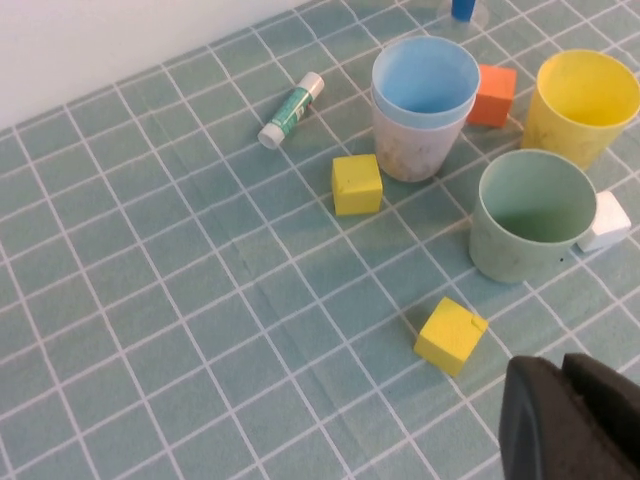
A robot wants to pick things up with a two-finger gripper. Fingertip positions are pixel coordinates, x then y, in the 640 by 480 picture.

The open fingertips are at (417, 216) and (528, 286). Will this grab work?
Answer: No

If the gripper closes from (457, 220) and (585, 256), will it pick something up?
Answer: Yes

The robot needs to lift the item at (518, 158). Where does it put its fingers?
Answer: [[467, 188], [588, 246]]

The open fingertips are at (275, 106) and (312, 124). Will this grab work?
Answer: Yes

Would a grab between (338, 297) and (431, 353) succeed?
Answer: No

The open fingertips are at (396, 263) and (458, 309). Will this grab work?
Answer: No

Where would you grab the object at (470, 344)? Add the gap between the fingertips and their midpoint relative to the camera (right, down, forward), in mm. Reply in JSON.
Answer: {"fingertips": [[412, 319], [482, 365]], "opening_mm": 58, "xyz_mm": [90, 68, 438]}

